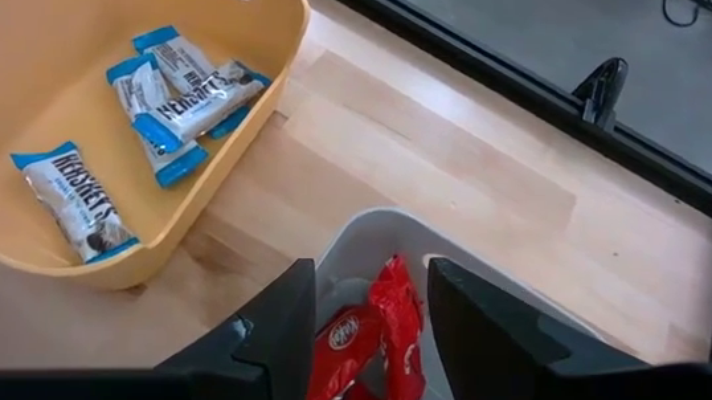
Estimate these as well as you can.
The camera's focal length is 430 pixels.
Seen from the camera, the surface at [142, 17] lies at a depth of 0.30 meters.
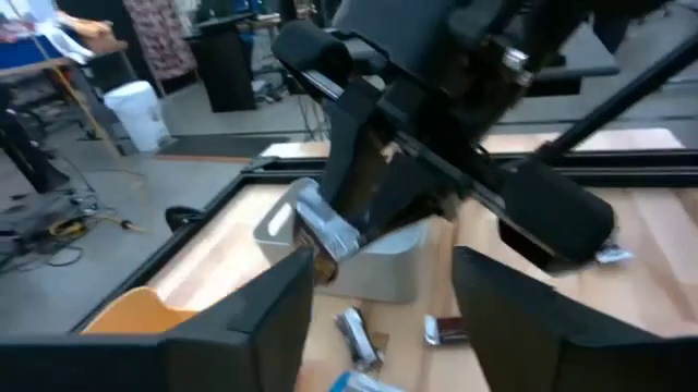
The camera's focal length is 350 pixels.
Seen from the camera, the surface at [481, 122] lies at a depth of 0.16 meters.
